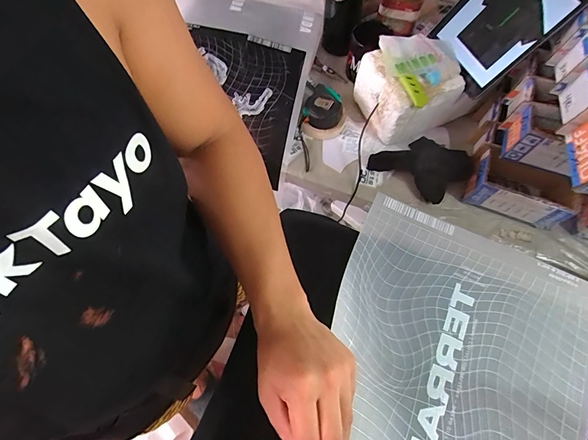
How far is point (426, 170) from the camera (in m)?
0.611
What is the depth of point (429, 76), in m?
0.586
